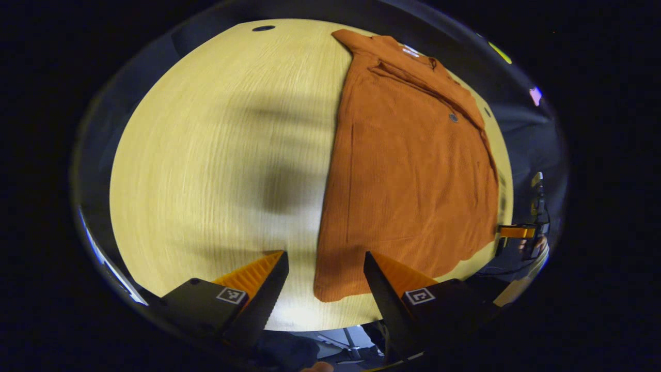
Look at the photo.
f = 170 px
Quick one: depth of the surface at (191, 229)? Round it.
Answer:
Approximately 13 centimeters.
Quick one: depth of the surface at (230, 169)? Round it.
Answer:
Approximately 14 centimeters.
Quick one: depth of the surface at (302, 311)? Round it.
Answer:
Approximately 15 centimeters.
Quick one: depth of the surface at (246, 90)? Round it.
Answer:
Approximately 14 centimeters.
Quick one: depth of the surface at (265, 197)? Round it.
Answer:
Approximately 15 centimeters.
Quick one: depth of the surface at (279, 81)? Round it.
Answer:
Approximately 15 centimeters.
